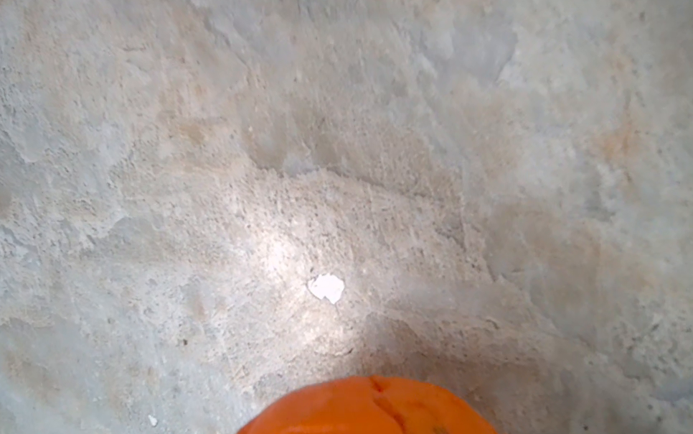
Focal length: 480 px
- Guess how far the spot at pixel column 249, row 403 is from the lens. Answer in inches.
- Roughly 5.3 inches.
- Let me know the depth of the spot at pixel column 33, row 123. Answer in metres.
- Roughly 0.157 metres.
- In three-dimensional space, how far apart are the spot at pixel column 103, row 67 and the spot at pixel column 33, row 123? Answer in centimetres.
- Roughly 3.1 centimetres.
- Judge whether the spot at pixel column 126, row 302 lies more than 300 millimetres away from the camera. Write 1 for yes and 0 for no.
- 0
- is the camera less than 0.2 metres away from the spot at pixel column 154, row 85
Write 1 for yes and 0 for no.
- 1
